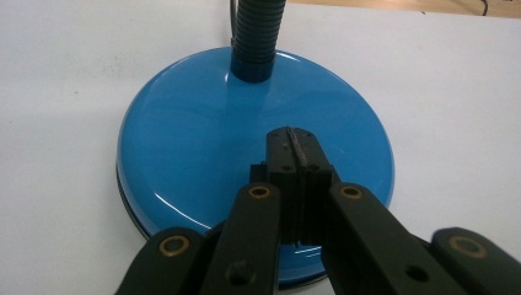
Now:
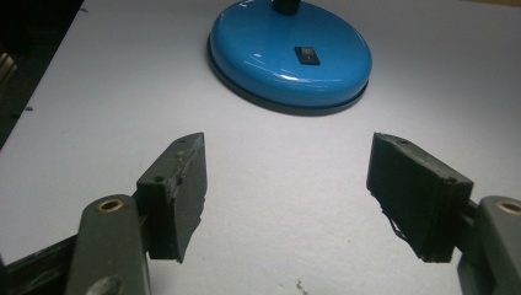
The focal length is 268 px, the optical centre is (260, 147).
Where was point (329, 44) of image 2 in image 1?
[324, 142]
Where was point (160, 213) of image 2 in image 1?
on the gripper
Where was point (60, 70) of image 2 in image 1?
out of view
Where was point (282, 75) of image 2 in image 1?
hidden
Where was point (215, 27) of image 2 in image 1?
[124, 125]
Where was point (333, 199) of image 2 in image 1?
out of view
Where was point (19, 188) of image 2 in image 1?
out of view
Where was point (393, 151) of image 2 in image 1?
on the gripper
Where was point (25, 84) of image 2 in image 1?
out of view
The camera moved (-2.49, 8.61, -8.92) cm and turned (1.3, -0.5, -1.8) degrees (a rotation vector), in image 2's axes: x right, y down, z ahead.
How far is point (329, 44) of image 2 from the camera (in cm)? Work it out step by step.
Same point in image 1: (324, 142)
Lens distortion: small
Without the rotation = (324, 142) rotated by (-1.3, 0.5, 1.8) degrees = (327, 150)
Disparity in y = 150 − 44 = 106 px
Pixels from centre = 150 − 147 = 3 px
Depth = (focal length × move down − pixels from centre × move ahead) / disparity = (268 × 8.61 − 3 × (-8.92)) / 106 = (2307.48 − (-26.76)) / 106 = 2334.24 / 106 = 22.0 cm
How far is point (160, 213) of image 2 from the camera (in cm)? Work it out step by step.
Same point in image 1: it moves with the camera, so can't triangulate
Estimated depth ≈ 6.8 cm
